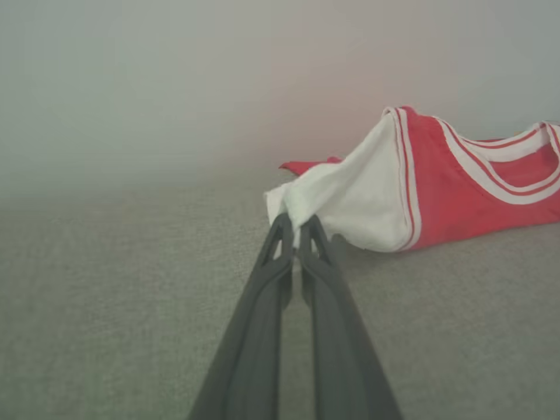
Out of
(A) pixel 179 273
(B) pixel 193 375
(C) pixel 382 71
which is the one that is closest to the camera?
(B) pixel 193 375

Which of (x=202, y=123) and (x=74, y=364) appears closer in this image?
(x=74, y=364)

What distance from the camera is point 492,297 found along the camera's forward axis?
0.174 meters

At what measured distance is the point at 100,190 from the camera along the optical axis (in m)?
0.453

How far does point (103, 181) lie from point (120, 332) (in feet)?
1.140

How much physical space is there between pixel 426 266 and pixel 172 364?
169mm

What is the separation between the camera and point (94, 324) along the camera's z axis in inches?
6.75

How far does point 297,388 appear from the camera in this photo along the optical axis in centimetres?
14.0

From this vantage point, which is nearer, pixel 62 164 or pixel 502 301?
pixel 502 301

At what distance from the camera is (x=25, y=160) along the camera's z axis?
16.04 inches

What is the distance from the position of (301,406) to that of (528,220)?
235 mm

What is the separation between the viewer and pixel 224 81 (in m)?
0.373

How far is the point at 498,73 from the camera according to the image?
1.361 feet

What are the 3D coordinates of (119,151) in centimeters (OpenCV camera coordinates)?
(-22.7, -8.3, 41.9)

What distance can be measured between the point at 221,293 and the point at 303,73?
12.39 inches

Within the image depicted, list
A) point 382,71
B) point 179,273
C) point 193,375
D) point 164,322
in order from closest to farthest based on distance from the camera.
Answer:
point 193,375 < point 164,322 < point 179,273 < point 382,71

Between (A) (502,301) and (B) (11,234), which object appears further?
(B) (11,234)

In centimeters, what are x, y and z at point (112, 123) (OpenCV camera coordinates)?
(-22.1, -11.5, 38.9)

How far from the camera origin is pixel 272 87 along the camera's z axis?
0.385m

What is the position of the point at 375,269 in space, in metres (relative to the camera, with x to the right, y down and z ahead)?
(0.066, 0.041, 0.193)

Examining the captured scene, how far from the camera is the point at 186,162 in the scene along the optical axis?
1.460 feet

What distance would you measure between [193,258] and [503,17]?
513mm

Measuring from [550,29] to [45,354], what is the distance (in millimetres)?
687
